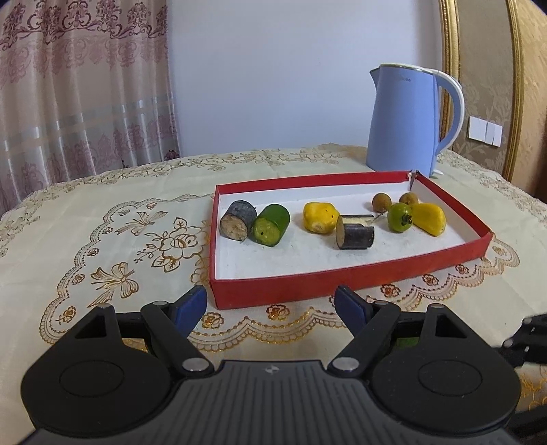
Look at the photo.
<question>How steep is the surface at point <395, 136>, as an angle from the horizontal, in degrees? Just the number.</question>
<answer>85</answer>
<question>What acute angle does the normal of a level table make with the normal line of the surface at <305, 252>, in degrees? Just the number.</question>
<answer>1</answer>
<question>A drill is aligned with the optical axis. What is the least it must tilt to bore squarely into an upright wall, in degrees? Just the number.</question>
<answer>31</answer>
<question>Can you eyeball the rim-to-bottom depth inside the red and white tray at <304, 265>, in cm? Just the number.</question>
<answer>3.2</answer>
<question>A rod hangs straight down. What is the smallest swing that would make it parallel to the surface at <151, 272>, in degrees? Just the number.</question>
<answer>90</answer>
